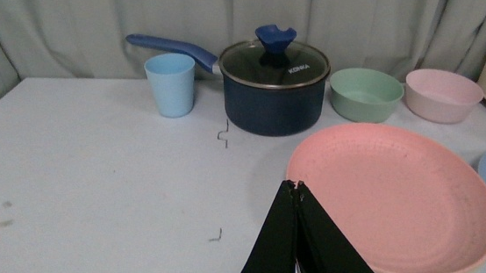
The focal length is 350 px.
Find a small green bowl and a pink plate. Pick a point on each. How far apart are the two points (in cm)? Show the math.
Small green bowl: pixel (366, 95), depth ≈ 61.9 cm
Pink plate: pixel (407, 201), depth ≈ 40.7 cm
Offset in the image plane ≈ 13.4 cm
Depth offset = 61.9 − 40.7 = 21.2 cm
Distance = √(offset in the image plane² + depth offset²) = √(13.4² + 21.2²) = 25.1 cm
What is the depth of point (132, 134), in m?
0.524
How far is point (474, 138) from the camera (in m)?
0.536
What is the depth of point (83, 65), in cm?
64.4
